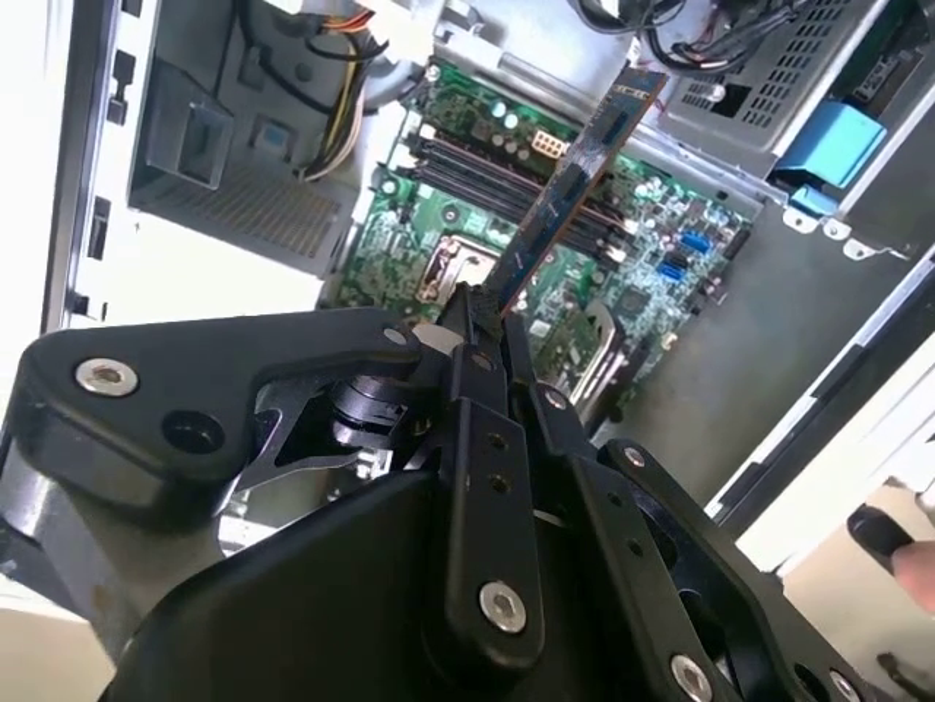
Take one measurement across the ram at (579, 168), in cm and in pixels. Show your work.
True span ≈ 6.8 cm
Opposite edges: (494, 293), (647, 71)
Span in pixels = sqrt((647 - 494)^2 + (293 - 71)^2) = 270 px
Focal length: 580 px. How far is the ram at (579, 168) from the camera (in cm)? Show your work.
Distance = focal length * true span / span in pixels = 580 * 6.8 / 270 = 14.6 cm
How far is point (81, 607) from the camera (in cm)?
6.4
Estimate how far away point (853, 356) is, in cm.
27.1
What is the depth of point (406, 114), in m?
0.352
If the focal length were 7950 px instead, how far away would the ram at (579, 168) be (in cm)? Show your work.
Distance = focal length * true span / span in pixels = 7950 * 6.8 / 270 = 200.2 cm
